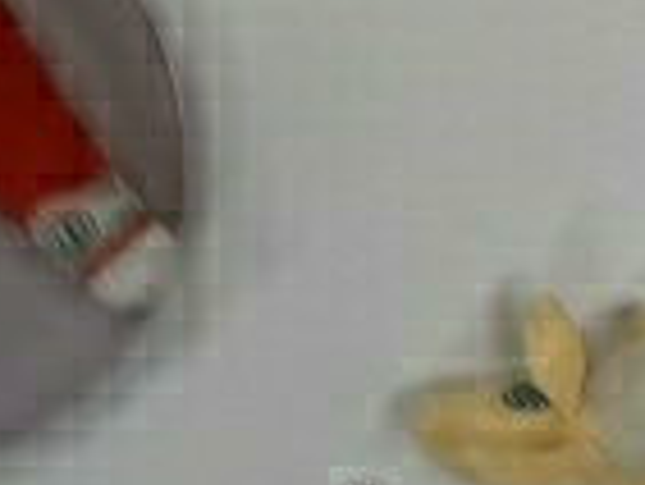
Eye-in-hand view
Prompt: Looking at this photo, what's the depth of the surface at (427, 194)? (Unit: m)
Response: Approximately 0.489 meters.

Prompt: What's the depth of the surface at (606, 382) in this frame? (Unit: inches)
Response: Approximately 18.7 inches.

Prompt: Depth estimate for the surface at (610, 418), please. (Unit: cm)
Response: Approximately 47.3 centimeters.

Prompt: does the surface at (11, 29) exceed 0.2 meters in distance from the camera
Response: Yes.

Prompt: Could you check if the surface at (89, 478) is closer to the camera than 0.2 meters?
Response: No.

